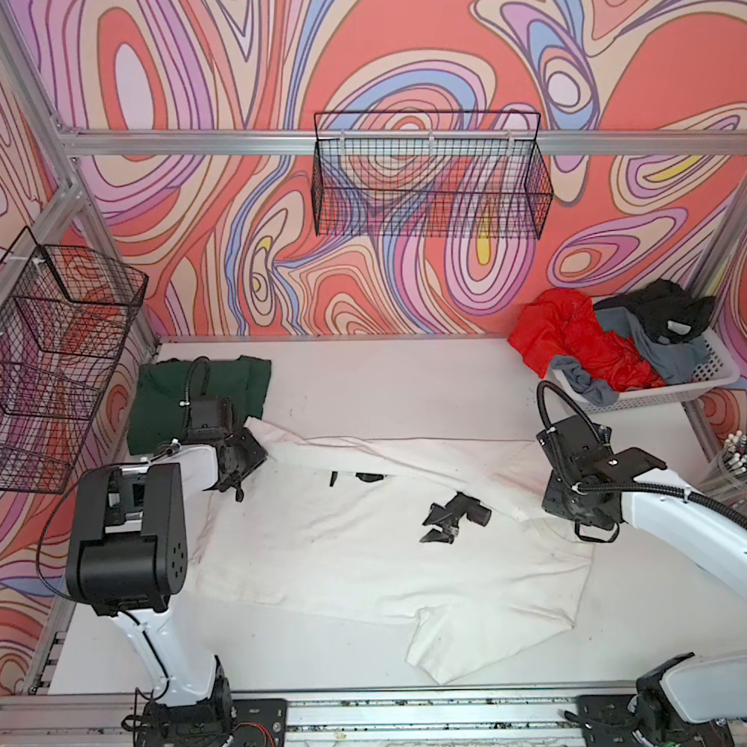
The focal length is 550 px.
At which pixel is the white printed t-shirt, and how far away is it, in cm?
(438, 539), 92.7 cm
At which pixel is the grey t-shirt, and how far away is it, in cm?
(668, 359), 108.9 cm
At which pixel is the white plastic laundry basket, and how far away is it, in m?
(717, 365), 1.092 m
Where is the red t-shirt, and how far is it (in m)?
(547, 326), 1.094 m
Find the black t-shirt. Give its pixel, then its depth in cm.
(664, 305), 114.1 cm
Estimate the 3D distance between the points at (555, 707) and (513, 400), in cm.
55.7
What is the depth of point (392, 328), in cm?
127.9
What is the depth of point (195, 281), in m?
1.166
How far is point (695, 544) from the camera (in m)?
0.530
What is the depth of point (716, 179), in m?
1.007
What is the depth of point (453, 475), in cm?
99.4
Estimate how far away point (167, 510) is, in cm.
51.9
